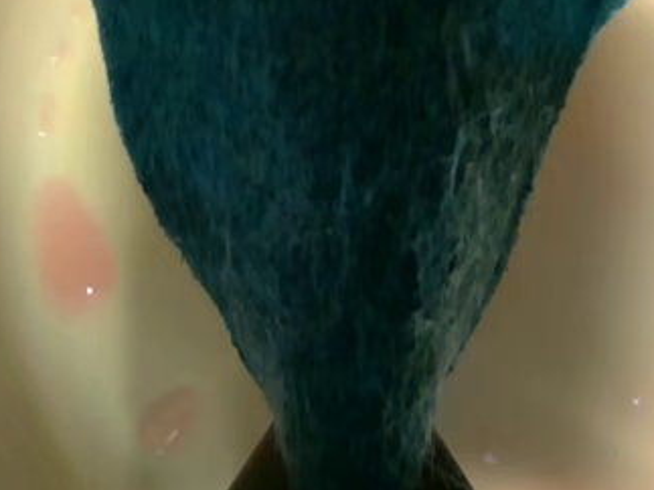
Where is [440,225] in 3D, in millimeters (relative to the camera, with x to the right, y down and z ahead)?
(11, -2, 64)

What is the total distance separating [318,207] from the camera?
0.205ft

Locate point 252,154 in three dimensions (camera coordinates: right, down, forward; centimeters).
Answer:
(-0.7, -0.9, 6.4)

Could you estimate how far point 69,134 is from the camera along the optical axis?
10.3 cm

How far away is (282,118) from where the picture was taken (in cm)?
6.1

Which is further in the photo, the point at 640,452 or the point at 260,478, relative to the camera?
the point at 640,452

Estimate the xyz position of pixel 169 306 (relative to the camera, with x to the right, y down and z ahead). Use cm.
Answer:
(-2.4, 0.9, 10.3)

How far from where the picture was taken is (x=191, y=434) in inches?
4.16

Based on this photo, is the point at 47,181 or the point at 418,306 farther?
the point at 47,181

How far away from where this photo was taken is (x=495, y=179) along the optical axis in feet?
0.213

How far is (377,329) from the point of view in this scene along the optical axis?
65 millimetres

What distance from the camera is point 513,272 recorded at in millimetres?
97

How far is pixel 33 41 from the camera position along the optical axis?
3.94 inches

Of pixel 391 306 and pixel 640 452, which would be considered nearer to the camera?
pixel 391 306

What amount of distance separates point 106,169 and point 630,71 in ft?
0.263

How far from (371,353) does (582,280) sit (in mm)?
45

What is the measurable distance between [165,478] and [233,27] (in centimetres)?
7.6

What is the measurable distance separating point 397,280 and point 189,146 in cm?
2.5

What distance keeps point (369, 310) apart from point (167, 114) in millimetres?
28

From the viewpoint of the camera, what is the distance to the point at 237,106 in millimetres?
63

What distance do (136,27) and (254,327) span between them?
0.033m
